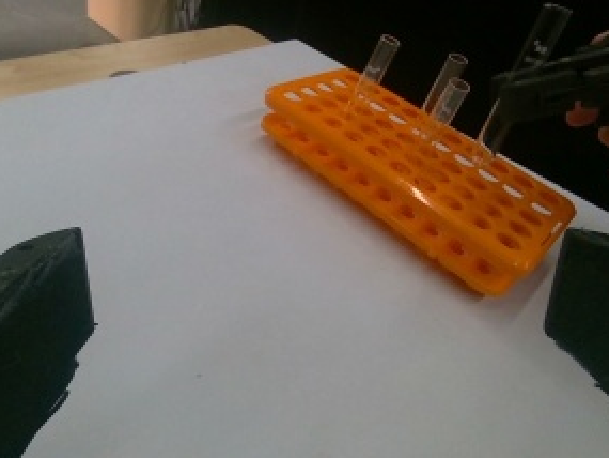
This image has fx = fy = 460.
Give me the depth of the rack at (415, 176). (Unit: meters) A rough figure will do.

approx. 0.35 m

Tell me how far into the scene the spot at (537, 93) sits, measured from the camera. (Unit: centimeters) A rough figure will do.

approx. 28 cm

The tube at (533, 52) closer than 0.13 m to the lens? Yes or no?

no

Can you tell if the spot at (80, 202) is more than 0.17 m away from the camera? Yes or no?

yes

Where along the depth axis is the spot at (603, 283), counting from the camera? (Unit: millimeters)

approx. 84 mm

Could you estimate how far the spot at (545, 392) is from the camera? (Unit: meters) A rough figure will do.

approx. 0.29 m

